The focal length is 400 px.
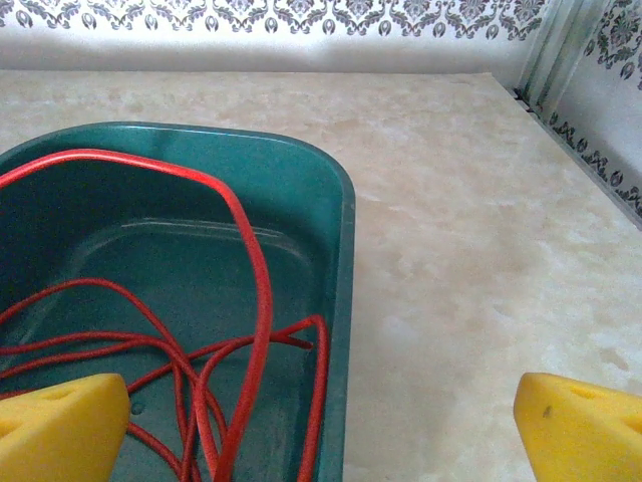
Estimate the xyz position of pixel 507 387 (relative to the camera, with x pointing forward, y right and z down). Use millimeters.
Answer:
(182, 87, 66)

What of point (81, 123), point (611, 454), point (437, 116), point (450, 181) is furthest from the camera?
point (437, 116)

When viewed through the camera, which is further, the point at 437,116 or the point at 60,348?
the point at 437,116

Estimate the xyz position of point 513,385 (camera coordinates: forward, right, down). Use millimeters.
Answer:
(183, 90, 65)

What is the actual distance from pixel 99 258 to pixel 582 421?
22.7cm

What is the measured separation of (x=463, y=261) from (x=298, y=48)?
306 mm

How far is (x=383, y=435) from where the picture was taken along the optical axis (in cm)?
16.5

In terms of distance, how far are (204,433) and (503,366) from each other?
0.479ft

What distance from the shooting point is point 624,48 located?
363 mm

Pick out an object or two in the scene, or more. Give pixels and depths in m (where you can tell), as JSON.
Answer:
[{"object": "teal tray", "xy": [348, 252], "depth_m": 0.147}, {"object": "red wire", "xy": [264, 303]}]

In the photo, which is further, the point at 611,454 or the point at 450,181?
the point at 450,181

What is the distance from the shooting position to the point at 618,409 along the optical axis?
72mm

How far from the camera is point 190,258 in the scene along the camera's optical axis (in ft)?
0.727

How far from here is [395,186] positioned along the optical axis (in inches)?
11.31

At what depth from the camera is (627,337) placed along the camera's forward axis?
205 millimetres

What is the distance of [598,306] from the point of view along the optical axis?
21.8 centimetres

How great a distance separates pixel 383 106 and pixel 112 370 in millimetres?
313

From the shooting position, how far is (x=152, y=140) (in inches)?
8.05
